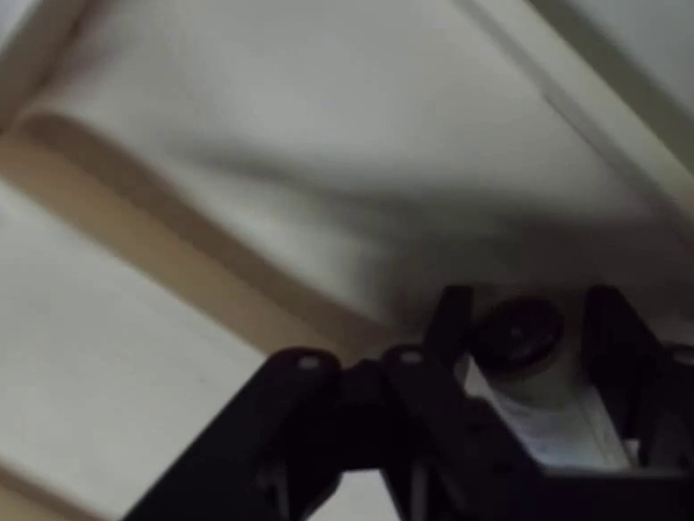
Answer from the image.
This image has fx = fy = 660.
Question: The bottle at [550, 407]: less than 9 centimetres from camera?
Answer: No.

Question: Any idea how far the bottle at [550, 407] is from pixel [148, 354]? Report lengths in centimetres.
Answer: 9.8

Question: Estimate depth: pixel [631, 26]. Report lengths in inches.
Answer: 5.0

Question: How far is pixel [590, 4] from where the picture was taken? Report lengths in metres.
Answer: 0.126

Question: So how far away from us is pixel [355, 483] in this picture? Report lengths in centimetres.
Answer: 12.3

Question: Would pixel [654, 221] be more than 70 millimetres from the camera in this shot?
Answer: Yes.

